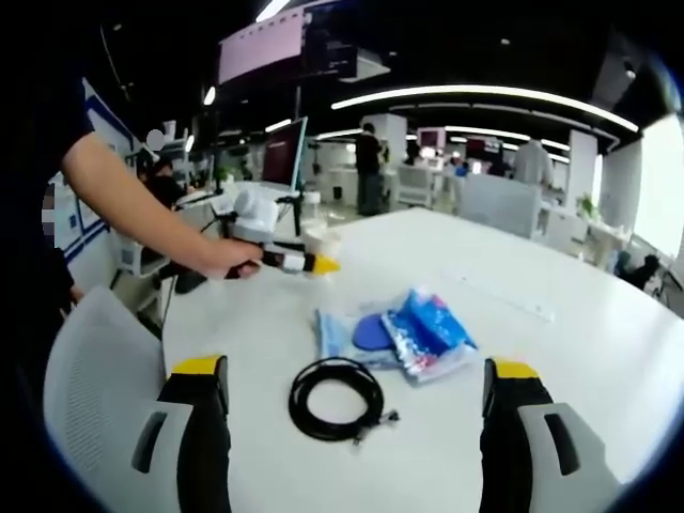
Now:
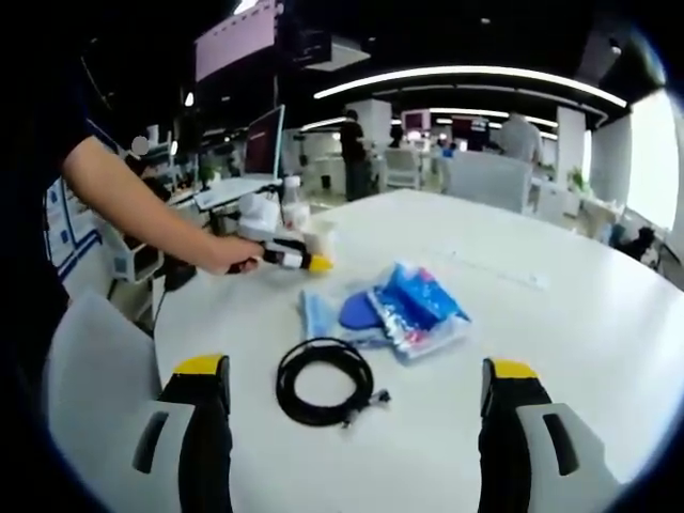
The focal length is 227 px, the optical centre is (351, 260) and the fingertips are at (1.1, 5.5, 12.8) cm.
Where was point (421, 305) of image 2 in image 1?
[432, 331]
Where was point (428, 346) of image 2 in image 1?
[437, 371]
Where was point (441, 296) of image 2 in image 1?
[452, 323]
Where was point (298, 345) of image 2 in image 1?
[313, 363]
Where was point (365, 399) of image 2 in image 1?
[375, 419]
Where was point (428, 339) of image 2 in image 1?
[437, 364]
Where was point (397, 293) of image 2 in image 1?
[410, 318]
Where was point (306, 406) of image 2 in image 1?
[318, 422]
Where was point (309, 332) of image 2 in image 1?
[323, 351]
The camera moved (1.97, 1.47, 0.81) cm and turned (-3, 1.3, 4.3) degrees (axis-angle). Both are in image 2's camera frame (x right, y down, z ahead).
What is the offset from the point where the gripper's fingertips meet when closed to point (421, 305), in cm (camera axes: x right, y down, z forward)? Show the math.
In image 1: (432, 331)
Lens distortion: too large to triangulate
Depth ≈ 28.6 cm
Right of the camera ≈ 9.2 cm
Down from the camera ≈ 5.8 cm
Offset = (right, down, depth) - fingertips = (9.2, 5.8, 28.6) - (1.1, 5.5, 12.8) = (8.1, 0.3, 15.8) cm
Between the fingers? no
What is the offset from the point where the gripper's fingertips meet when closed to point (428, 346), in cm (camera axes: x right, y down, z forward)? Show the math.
In image 1: (437, 371)
Lens distortion: too large to triangulate
Depth ≈ 24.3 cm
Right of the camera ≈ 8.9 cm
Down from the camera ≈ 10.1 cm
Offset = (right, down, depth) - fingertips = (8.9, 10.1, 24.3) - (1.1, 5.5, 12.8) = (7.8, 4.6, 11.5) cm
Between the fingers? no
